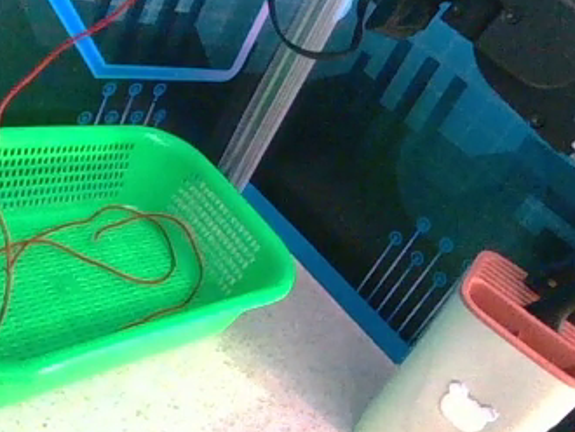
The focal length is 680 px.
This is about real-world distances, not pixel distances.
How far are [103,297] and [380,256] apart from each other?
1.214ft

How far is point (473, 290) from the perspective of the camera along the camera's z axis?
2.026ft

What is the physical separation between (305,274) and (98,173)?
29.2 centimetres

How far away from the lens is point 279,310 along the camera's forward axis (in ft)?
2.602

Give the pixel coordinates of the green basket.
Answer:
[140, 324]

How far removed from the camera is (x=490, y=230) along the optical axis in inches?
30.92

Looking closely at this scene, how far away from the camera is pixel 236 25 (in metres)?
0.809

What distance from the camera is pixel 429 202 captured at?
830 mm

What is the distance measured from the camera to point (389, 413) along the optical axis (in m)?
0.662

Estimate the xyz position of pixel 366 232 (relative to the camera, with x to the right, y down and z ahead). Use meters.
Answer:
(0.102, 0.020, 0.893)

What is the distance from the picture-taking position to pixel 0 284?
61.9 cm

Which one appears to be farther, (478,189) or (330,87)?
(330,87)

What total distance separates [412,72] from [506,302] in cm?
32.2

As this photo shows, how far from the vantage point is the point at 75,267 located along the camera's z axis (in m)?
0.680

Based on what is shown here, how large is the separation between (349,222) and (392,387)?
0.951 feet

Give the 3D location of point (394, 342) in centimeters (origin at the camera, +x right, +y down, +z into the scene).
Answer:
(13.1, 15.3, 86.4)

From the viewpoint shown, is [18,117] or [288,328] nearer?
[18,117]

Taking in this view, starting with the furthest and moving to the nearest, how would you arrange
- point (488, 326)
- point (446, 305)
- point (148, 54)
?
point (148, 54) → point (446, 305) → point (488, 326)
